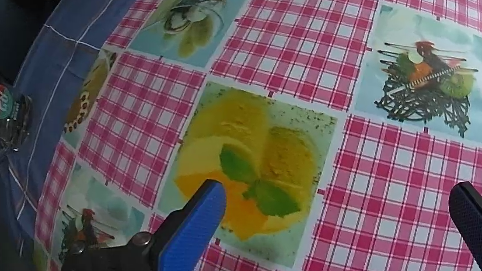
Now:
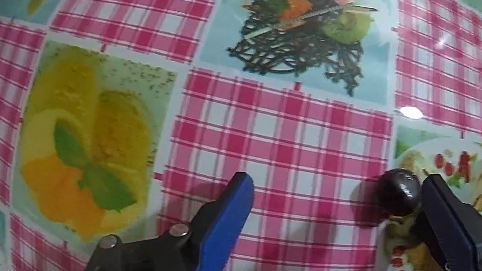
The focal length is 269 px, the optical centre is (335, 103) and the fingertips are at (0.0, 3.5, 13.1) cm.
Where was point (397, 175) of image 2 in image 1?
out of view
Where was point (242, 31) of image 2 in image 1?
[384, 89]
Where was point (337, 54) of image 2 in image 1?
[452, 107]
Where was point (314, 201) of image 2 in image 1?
[435, 213]
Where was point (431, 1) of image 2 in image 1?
out of view
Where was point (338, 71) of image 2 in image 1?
[453, 119]
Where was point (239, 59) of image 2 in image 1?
[384, 109]
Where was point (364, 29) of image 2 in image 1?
[470, 86]
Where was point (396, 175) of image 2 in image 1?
out of view
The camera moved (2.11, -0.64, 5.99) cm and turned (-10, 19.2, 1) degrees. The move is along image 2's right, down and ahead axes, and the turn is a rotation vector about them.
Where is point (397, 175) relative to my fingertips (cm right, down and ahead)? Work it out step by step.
In image 1: out of view, so can't triangulate
Estimated depth ~ 13.5 cm
Right of the camera ~ 3.3 cm
Down from the camera ~ 3.8 cm
Offset = (right, down, depth) - fingertips = (3.3, 3.8, 13.5) - (0.0, 3.5, 13.1) = (3.3, 0.3, 0.4) cm
Between the fingers? maybe
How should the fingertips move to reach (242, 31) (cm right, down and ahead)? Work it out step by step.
In image 1: (384, 89)
Lens distortion: too large to triangulate
Estimated depth ~ 14.3 cm
Right of the camera ~ -5.3 cm
Down from the camera ~ -4.1 cm
Offset = (right, down, depth) - fingertips = (-5.3, -4.1, 14.3) - (0.0, 3.5, 13.1) = (-5.3, -7.6, 1.2) cm
Between the fingers? no
